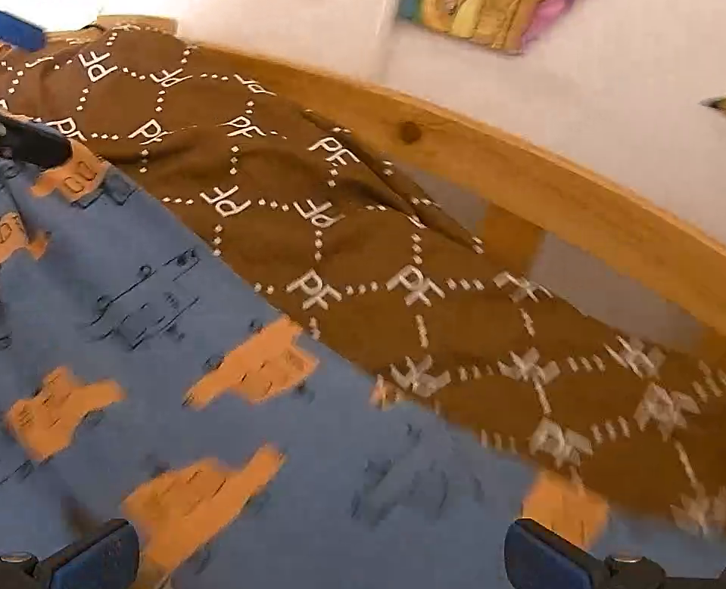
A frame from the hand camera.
how far away is the spot at [212, 57] from the camera in this shot
[metres]
0.500 m

Can you tell how far the spot at [589, 227] is from the camera in metres?
0.389 m

From the camera, how far is the spot at [14, 85] in metres?
0.404 m

i need the depth for the spot at [509, 168]
[metres]
0.417 m

Give the depth of the spot at [322, 91] relative to the camera. [metres]
0.492 m

Estimate the distance that separates the spot at [14, 85] and the spot at [229, 413]. [metres]
0.358 m

Tell me if the spot at [626, 70] is farther away than the spot at [229, 413].
Yes

